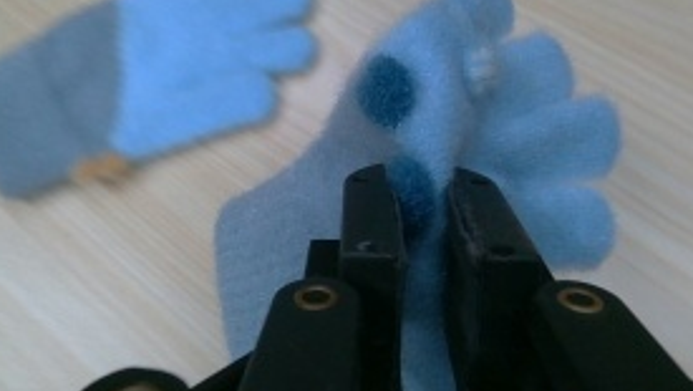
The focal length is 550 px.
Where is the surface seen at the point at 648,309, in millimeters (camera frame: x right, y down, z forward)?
(103, 39, 186)

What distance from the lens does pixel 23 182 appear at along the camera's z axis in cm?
19.8

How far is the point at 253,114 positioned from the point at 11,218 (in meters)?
0.098

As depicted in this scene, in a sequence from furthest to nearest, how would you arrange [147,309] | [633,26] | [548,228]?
1. [633,26]
2. [147,309]
3. [548,228]

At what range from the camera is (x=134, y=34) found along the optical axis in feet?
0.699

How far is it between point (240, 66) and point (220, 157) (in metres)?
0.036

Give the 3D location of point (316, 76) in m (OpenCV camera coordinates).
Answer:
(-0.012, -0.047, 0.217)

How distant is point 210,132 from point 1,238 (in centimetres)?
8.6

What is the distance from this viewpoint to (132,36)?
0.213m

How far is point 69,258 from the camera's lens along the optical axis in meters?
0.202

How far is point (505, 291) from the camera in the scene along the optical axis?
6.6 cm

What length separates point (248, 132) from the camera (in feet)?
0.697

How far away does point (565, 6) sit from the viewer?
220 mm

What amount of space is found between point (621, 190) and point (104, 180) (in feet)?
0.633

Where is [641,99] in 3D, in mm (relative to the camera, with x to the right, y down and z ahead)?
(114, -37, 207)

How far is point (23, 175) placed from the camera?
0.197 metres

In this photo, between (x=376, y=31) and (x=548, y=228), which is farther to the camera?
(x=376, y=31)

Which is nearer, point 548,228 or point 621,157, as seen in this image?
point 548,228

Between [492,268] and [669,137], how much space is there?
0.175 m

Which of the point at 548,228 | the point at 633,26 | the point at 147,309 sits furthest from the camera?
the point at 633,26

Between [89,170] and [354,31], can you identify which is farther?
[354,31]

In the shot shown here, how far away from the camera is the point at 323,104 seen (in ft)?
0.700

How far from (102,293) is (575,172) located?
163mm
